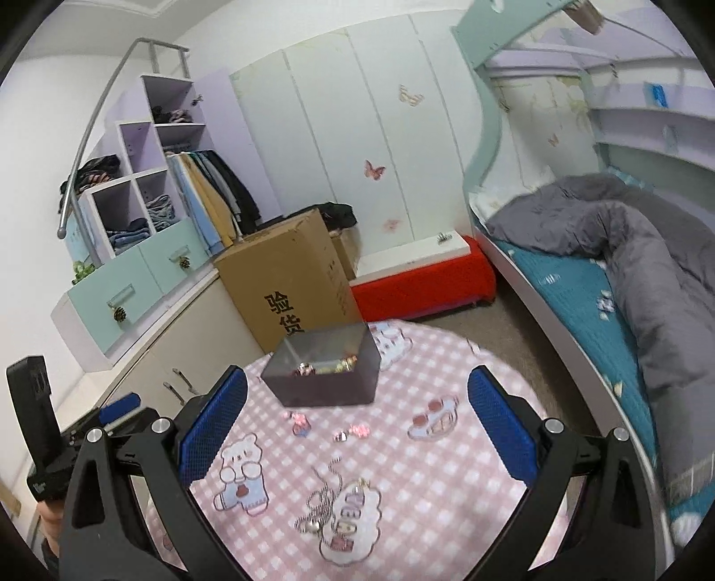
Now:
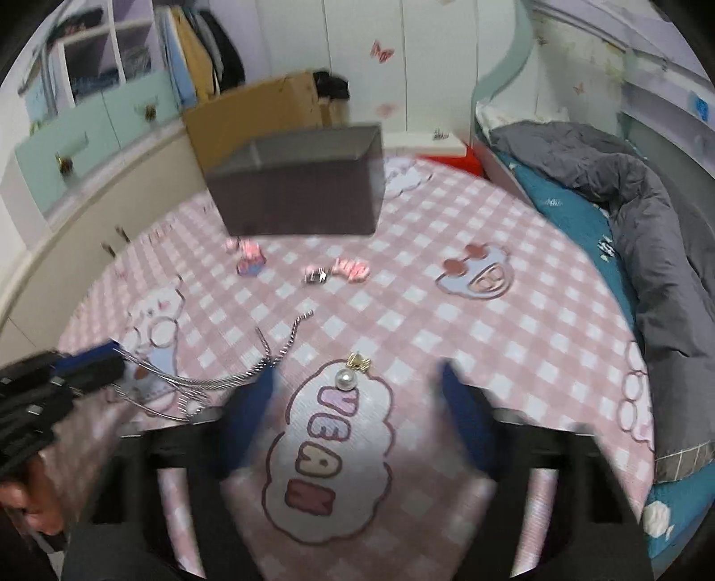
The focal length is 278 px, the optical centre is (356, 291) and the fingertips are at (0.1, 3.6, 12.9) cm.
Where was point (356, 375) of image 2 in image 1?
[363, 487]
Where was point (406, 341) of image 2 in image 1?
[388, 469]
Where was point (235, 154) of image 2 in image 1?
[277, 349]
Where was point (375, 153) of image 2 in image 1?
[368, 341]
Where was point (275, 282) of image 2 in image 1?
[318, 441]
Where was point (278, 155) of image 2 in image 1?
[307, 353]
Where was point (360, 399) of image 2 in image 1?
[365, 499]
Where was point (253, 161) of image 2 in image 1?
[291, 355]
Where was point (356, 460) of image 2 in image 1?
[364, 526]
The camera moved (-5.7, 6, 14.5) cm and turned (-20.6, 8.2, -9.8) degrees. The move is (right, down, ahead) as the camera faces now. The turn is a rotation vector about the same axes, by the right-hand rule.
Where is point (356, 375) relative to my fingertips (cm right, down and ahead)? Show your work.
Same point in image 1: (363, 487)
Lens distortion: too large to triangulate
Depth by eye: about 14.1 cm
Right of the camera = (x - centre x) * depth / focal length = (356 - 356) * 14.1 / 278 = 0.0 cm
Down from the camera = (y - centre y) * depth / focal length = (375 - 291) * 14.1 / 278 = 4.3 cm
From the fingertips = (right, down, depth) - fingertips = (0.0, 4.3, 14.1) - (0.1, 3.6, 12.9) = (-0.1, 0.7, 1.2) cm
Would the fingertips close on that exact spot? maybe
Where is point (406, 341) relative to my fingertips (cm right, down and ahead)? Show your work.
Same point in image 1: (388, 469)
Lens distortion: significant, but it mostly cancels in the depth
Without the rotation = (388, 469) rotated by (20.6, -8.2, 9.8) degrees = (328, 350)
Disparity in x = 328 - 406 = -78 px
Pixels from centre = 328 - 356 = -28 px
Depth = (focal length * move right - pixels from centre * move ahead) / disparity = (278 * (-5.7) - (-28) * 14.5) / (-78) = (-1584.6 - (-406)) / (-78) = -1178.6 / (-78) = 15.1 cm
Right of the camera = (x - centre x) * depth / focal length = (406 - 356) * 15.1 / 278 = 2.7 cm
Down from the camera = (y - centre y) * depth / focal length = (341 - 291) * 15.1 / 278 = 2.7 cm
From the fingertips = (right, down, depth) - fingertips = (2.7, 2.7, 15.1) - (0.1, 3.6, 12.9) = (2.6, -0.9, 2.2) cm
Would the fingertips close on that exact spot? no
